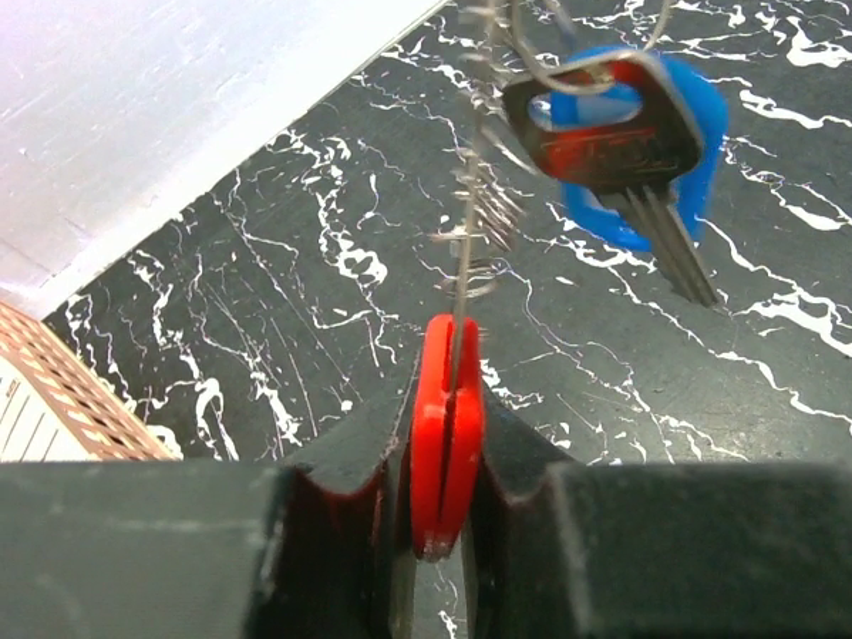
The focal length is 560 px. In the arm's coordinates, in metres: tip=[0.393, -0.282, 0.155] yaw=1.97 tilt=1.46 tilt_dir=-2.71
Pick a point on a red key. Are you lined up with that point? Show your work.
Red key: at (453, 464)
Where the gripper would land, going straight down: (526, 500)
Error right in the picture ≈ 0.018 m, ignoring height (the point only appears left of the landing spot because of the viewpoint)
Error up in the picture ≈ -0.040 m, ignoring height (the point only appears above the landing spot because of the viewpoint)
Picture right, in the arm's axes = (cos(yaw), sin(yaw)) = (cos(1.97), sin(1.97)) = (-0.389, 0.921)
Picture up, in the arm's axes = (-sin(yaw), cos(yaw)) = (-0.921, -0.389)
Move = error right × picture right + error up × picture up = 0.018 × (-0.389, 0.921) + (-0.040) × (-0.921, -0.389) = (0.030, 0.032) m
Goal = tip + move = (0.393, -0.282) + (0.030, 0.032) = (0.423, -0.250) m
Length of the move = √(0.030² + 0.032²) = 0.044 m
Lined up (within 0.02 m)? 0.044 ≥ 0.02, so no
